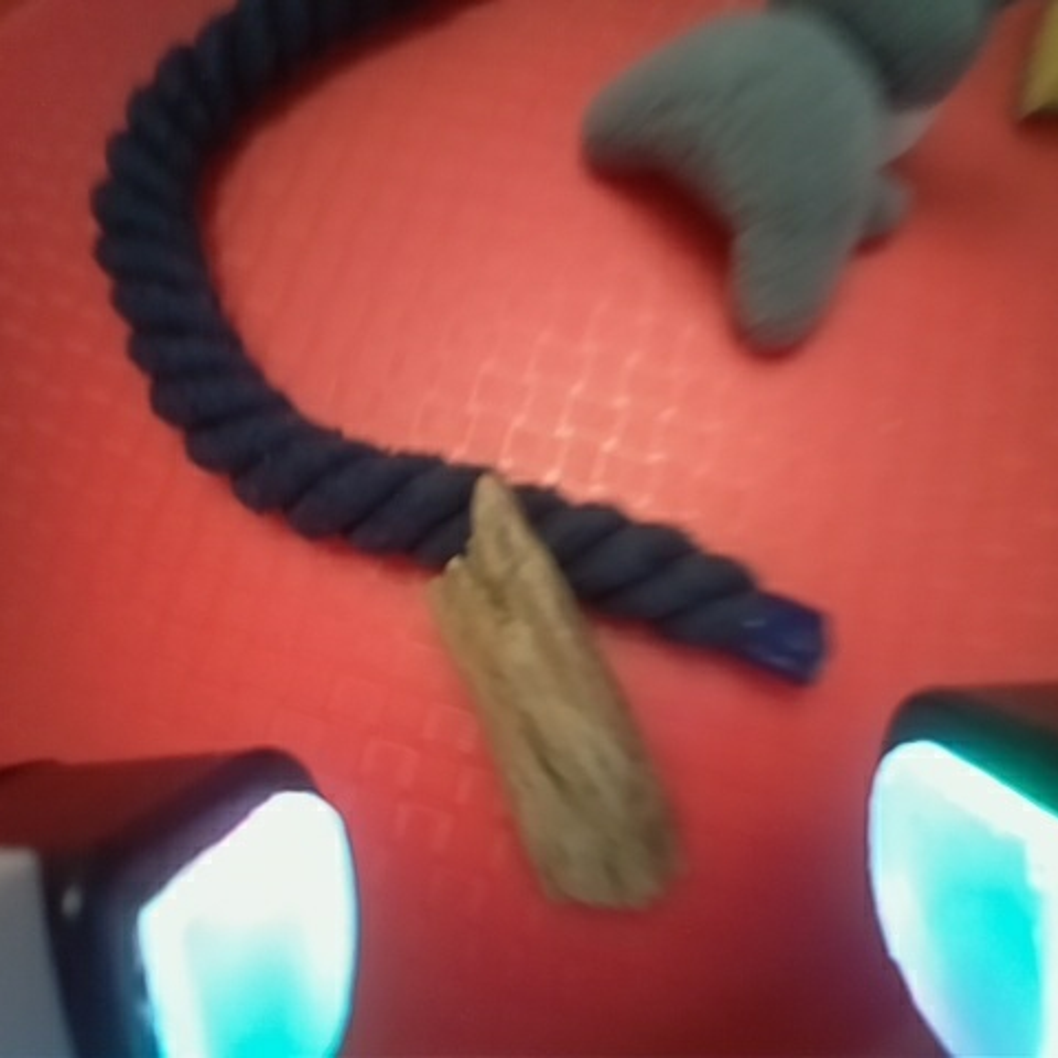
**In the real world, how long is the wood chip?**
5.9 centimeters

